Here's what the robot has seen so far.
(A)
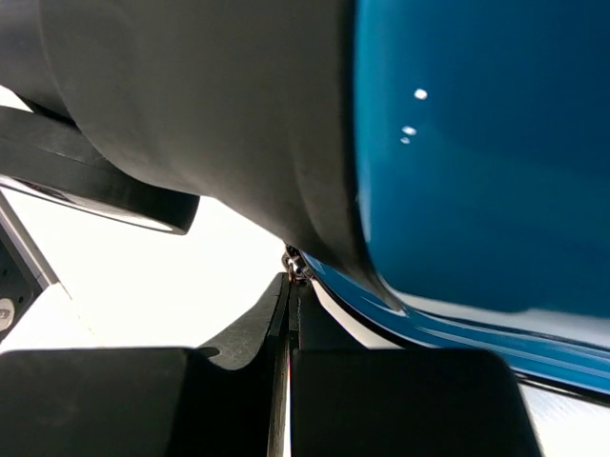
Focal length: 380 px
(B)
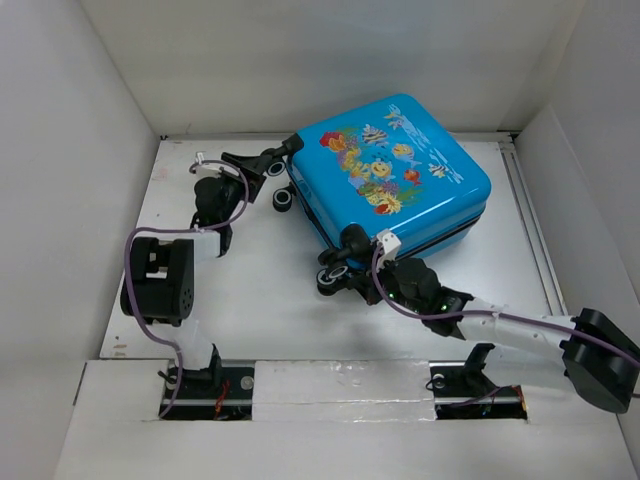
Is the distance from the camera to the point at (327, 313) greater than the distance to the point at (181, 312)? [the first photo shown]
No

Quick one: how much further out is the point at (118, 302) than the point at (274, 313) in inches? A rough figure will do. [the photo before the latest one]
8

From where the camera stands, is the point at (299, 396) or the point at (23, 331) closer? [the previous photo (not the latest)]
point at (299, 396)

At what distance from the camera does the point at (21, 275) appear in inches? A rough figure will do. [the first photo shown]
13

